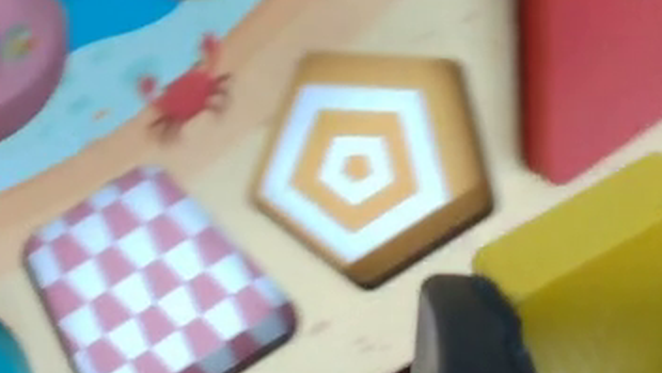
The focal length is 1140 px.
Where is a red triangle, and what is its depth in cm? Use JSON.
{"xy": [614, 53], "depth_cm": 17.6}
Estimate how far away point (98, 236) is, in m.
0.178
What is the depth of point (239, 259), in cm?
17.9
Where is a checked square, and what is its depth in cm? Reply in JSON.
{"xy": [157, 298], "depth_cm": 17.9}
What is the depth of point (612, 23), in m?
0.176
